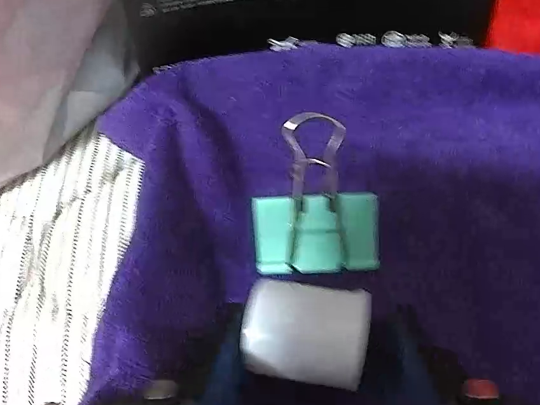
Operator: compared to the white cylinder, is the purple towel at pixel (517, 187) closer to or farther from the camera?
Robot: farther
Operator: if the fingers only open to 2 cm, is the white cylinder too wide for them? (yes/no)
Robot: yes
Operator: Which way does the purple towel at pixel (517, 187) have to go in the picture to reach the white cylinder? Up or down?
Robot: down
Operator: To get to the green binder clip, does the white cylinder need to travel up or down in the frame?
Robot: up
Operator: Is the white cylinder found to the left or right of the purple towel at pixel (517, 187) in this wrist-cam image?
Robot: left
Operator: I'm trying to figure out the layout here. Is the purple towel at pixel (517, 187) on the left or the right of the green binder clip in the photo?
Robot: right
